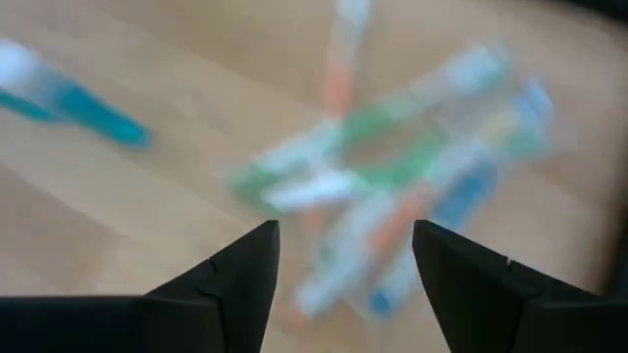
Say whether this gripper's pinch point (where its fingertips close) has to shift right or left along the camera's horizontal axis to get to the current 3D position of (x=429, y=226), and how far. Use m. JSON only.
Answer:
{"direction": "right", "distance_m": 0.024}

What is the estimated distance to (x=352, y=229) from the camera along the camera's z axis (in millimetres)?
203

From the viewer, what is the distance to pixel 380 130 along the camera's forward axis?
0.216 meters

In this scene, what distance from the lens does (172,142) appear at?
220 mm

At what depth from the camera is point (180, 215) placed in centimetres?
20.9

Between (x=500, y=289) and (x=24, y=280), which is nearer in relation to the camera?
(x=500, y=289)

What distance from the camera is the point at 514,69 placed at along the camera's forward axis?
0.222 meters

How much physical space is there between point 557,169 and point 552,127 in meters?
0.029

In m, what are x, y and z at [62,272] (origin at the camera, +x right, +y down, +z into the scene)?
(-0.165, 0.062, 0.203)

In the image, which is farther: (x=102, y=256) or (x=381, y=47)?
(x=381, y=47)

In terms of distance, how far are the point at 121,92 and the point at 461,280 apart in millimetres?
252

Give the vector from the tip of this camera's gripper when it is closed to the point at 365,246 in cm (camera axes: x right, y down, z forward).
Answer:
(2.1, 2.5, 9.1)

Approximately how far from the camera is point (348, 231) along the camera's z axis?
20.2 centimetres

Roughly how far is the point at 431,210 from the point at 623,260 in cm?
11.7

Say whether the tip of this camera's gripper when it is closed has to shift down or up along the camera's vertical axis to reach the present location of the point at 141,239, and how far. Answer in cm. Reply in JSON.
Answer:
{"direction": "down", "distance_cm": 2.2}

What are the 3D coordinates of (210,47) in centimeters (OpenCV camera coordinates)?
(-7.9, -9.8, 23.6)

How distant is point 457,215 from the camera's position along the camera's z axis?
202mm

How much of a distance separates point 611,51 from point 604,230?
12.8 cm

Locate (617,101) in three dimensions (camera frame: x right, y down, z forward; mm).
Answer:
(206, -52, 213)

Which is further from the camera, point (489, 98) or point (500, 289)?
point (489, 98)

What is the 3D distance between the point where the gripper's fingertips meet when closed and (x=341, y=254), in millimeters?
95

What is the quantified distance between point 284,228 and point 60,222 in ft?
0.499

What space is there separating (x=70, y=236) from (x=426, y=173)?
241 millimetres

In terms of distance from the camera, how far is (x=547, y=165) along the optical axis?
206mm

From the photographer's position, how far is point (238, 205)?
0.686 ft
